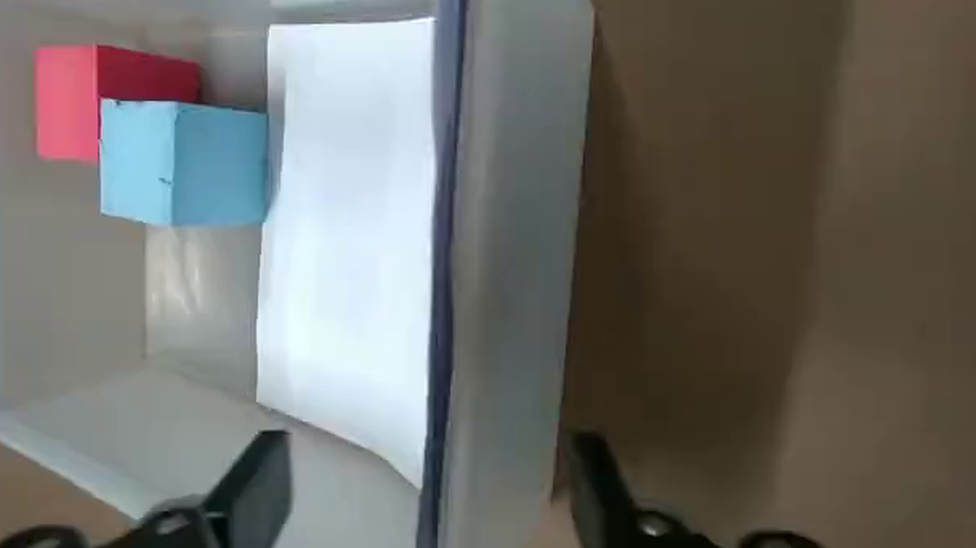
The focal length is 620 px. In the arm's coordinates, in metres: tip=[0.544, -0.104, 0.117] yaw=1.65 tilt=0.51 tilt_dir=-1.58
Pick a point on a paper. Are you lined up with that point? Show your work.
Paper: at (343, 321)
Going straight down, the gripper lands at: (434, 451)
Offset right in the image ≈ -0.131 m
Offset up in the image ≈ 0.000 m
Image right, in the arm's axes = (cos(yaw), sin(yaw)) = (cos(1.65), sin(1.65)) = (-0.079, 0.997)
Image up, in the arm's axes = (-sin(yaw), cos(yaw)) = (-0.997, -0.079)
Move = offset right * image right + offset up * image up = -0.131 * (-0.079, 0.997) + 0.000 * (-0.997, -0.079) = (0.010, -0.131) m
Goal = tip + move = (0.544, -0.104) + (0.010, -0.131) = (0.554, -0.235) m
Length of the move = sqrt(0.010^2 + (-0.131)^2) = 0.131 m
Lined up (within 0.02 m)? 0.131 >= 0.02, so no
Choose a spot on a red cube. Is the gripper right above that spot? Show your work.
Red cube: at (80, 74)
Going straight down, the gripper lands at: (434, 451)
Offset right in the image ≈ -0.256 m
Offset up in the image ≈ 0.130 m
Image right, in the arm's axes = (cos(yaw), sin(yaw)) = (cos(1.65), sin(1.65)) = (-0.079, 0.997)
Image up, in the arm's axes = (-sin(yaw), cos(yaw)) = (-0.997, -0.079)
Move = offset right * image right + offset up * image up = -0.256 * (-0.079, 0.997) + 0.130 * (-0.997, -0.079) = (-0.109, -0.266) m
Goal = tip + move = (0.544, -0.104) + (-0.109, -0.266) = (0.435, -0.370) m
Length of the move = sqrt((-0.109)^2 + (-0.266)^2) = 0.287 m
Lined up (within 0.02 m)? 0.287 >= 0.02, so no
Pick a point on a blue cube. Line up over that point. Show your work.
Blue cube: at (180, 162)
Going straight down, the gripper lands at: (434, 451)
Offset right in the image ≈ -0.184 m
Offset up in the image ≈ 0.082 m
Image right, in the arm's axes = (cos(yaw), sin(yaw)) = (cos(1.65), sin(1.65)) = (-0.079, 0.997)
Image up, in the arm's axes = (-sin(yaw), cos(yaw)) = (-0.997, -0.079)
Move = offset right * image right + offset up * image up = -0.184 * (-0.079, 0.997) + 0.082 * (-0.997, -0.079) = (-0.067, -0.190) m
Goal = tip + move = (0.544, -0.104) + (-0.067, -0.190) = (0.477, -0.294) m
Length of the move = sqrt((-0.067)^2 + (-0.190)^2) = 0.201 m
Lined up already (within 0.02 m)? 0.201 >= 0.02, so no
